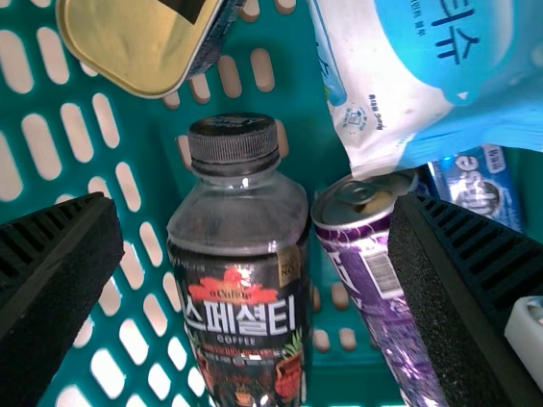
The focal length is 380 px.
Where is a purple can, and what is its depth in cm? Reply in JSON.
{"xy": [382, 287], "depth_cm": 16.6}
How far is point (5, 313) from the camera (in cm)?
6.9
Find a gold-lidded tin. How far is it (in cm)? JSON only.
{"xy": [142, 12], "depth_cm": 14.2}
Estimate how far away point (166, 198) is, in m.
0.215
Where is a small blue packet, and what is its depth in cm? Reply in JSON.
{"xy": [479, 186], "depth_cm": 17.6}
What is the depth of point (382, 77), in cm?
14.1
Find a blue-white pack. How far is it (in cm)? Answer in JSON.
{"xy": [435, 51], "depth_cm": 13.3}
